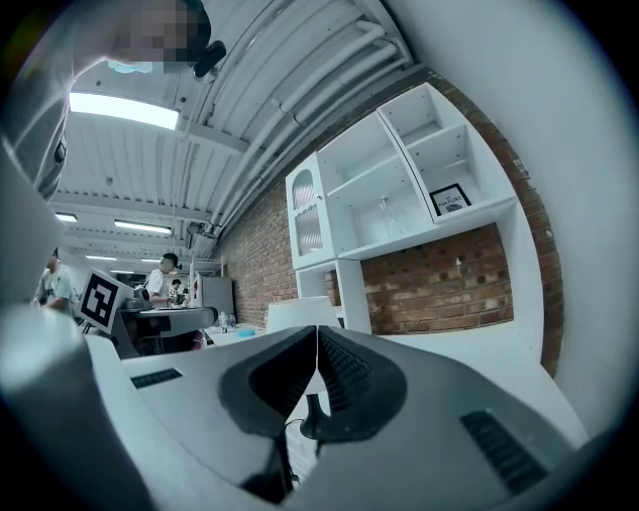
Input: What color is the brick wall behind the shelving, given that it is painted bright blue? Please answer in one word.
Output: Brown
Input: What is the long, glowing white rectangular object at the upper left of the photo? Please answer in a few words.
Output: A ceiling light
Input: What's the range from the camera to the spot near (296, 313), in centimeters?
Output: That's 29.0 cm.
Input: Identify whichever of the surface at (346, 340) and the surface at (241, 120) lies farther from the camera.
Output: The surface at (241, 120), it's more distant.
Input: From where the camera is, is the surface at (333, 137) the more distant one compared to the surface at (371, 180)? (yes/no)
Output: yes
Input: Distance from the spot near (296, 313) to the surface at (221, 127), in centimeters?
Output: They're about 208.6 cm apart.
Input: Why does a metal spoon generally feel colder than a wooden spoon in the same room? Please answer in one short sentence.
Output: Metal conducts heat away from the hand faster than wood does.
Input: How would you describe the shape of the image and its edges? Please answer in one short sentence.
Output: The image has strong fisheye distortion, with dark corners around a rounded view.
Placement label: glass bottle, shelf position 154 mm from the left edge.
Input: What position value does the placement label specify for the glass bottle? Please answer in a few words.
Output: 154 mm
